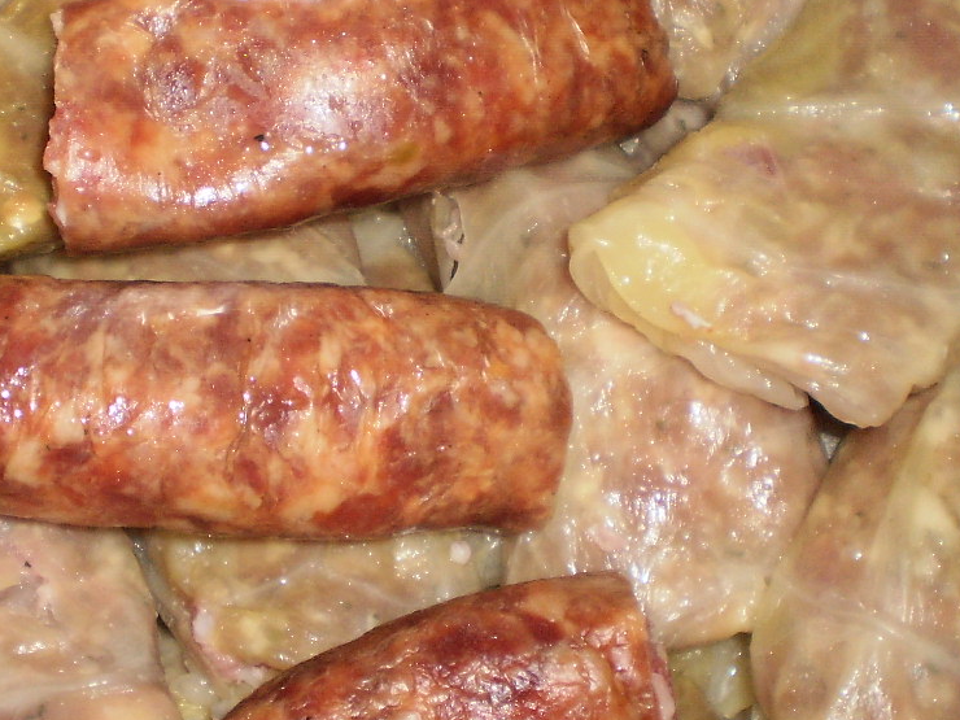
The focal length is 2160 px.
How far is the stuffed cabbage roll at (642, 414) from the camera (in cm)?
30.1
